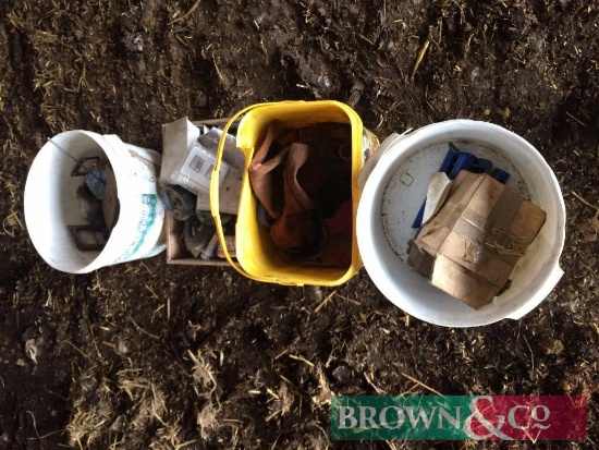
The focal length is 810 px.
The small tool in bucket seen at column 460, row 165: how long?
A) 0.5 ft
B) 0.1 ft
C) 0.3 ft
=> A
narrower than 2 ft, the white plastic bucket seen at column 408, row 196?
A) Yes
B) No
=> A
